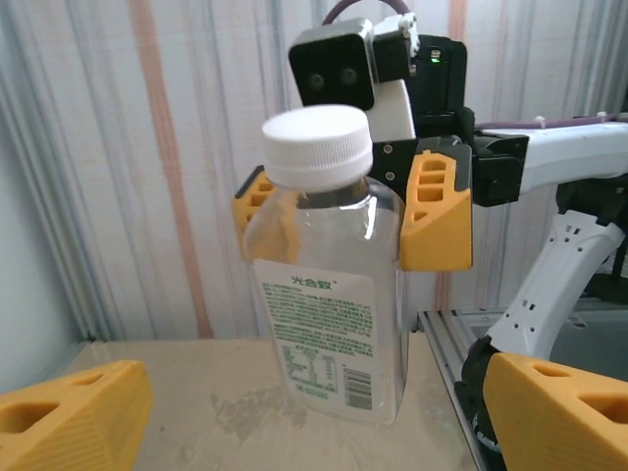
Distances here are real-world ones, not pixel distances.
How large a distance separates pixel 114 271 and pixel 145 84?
394 mm

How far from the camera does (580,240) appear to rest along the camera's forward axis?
17.24 inches

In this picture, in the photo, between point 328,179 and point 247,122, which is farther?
point 247,122

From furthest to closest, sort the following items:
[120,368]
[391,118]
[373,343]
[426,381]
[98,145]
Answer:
[98,145], [426,381], [391,118], [373,343], [120,368]

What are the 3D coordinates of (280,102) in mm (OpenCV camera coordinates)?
(-53, -232, 681)

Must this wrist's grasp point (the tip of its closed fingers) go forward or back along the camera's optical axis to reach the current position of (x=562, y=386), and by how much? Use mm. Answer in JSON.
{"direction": "back", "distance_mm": 22}

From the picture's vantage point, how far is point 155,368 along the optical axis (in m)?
0.718

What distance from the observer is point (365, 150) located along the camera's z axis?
133 millimetres

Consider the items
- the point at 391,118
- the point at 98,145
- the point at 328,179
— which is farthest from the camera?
the point at 98,145

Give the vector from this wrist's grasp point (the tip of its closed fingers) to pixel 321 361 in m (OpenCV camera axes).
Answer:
(0.005, 0.028, 0.090)

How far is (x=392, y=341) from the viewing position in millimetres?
167

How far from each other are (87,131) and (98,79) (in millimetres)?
98

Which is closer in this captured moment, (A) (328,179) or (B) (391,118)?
(A) (328,179)

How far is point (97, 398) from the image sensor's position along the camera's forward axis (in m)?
0.074

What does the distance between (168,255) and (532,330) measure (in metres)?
0.664

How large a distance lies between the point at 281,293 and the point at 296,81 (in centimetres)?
11.5

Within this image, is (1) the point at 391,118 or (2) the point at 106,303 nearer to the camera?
(1) the point at 391,118

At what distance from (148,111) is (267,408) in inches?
21.97

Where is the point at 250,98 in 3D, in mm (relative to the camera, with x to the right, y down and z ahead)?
(-106, -239, 680)

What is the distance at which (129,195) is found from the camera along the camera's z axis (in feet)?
2.472

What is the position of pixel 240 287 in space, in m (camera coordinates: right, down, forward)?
(-0.148, 0.115, 0.820)

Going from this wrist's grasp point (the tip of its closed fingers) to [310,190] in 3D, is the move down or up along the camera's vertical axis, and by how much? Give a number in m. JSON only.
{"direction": "up", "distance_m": 0.049}

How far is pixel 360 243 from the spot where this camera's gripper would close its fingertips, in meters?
0.061

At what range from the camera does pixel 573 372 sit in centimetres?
7.8

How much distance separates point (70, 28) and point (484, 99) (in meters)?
0.724

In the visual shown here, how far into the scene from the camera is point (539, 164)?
34.8 cm

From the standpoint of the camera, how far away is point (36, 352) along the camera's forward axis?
0.784 meters
